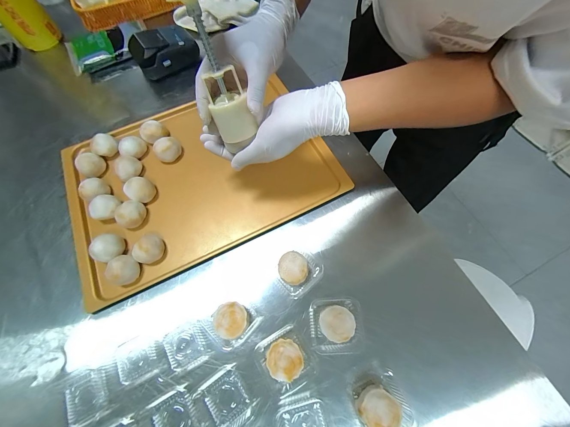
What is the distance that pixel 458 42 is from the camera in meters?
0.24

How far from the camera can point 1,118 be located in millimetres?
628

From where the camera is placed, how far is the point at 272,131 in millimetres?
289

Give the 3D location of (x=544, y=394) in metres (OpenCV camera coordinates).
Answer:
(1.138, 0.795, 1.078)

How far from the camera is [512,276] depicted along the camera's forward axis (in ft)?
3.99

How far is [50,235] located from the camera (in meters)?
0.39

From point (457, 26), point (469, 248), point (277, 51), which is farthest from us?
point (469, 248)

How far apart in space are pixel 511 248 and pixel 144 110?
1.70 m

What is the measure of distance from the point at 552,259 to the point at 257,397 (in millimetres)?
1655

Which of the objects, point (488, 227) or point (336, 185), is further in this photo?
point (488, 227)

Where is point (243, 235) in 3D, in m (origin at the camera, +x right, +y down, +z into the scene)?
(-0.064, 0.034, 0.379)

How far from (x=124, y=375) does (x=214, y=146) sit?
0.32 m

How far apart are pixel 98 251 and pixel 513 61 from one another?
52.8 cm

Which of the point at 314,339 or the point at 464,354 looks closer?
the point at 314,339

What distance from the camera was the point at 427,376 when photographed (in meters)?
1.16

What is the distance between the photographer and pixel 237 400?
0.30 meters

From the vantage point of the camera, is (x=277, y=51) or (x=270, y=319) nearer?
(x=277, y=51)

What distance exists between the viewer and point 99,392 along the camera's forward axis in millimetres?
306

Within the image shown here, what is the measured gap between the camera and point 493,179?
1.38 m

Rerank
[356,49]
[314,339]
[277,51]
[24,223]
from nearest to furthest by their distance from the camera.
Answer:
[277,51] → [314,339] → [24,223] → [356,49]

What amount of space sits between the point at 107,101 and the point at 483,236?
168.8 centimetres

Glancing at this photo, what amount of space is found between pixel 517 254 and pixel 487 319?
1.221 feet

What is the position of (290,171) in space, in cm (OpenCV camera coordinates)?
(1.0, -7.2, 42.4)
